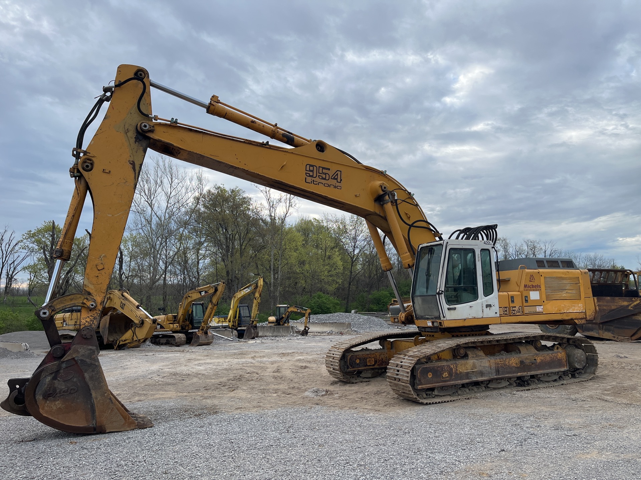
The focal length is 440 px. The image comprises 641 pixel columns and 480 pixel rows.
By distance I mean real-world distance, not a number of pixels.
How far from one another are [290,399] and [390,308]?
9.23 ft

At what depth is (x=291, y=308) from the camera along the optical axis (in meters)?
26.0

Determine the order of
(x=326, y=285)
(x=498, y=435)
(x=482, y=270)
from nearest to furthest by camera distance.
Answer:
1. (x=498, y=435)
2. (x=482, y=270)
3. (x=326, y=285)

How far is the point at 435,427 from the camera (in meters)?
5.57

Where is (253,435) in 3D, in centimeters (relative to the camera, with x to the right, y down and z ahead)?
(-79, 233, 529)

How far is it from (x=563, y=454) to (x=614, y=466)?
1.50 feet

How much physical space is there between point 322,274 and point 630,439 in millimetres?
42521

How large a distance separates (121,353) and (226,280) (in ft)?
82.1

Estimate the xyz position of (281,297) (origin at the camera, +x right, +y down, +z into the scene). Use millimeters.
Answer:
(-4069, 5974, 46062)

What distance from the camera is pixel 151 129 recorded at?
612cm

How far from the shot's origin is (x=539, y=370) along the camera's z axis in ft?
26.7

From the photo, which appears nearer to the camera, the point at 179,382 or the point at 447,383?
the point at 447,383

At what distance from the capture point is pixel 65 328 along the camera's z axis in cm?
1780

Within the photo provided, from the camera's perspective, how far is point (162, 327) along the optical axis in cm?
2014

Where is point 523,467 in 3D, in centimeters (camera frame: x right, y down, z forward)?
(193, 216, 421)

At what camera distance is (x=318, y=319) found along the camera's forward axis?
31.8 m

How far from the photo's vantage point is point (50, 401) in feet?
16.2

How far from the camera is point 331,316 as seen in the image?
3225cm

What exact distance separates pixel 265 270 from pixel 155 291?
11.4m

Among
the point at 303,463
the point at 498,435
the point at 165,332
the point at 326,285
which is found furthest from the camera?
the point at 326,285

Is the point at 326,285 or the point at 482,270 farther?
the point at 326,285

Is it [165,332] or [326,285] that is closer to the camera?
[165,332]

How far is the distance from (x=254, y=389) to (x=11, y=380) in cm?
440
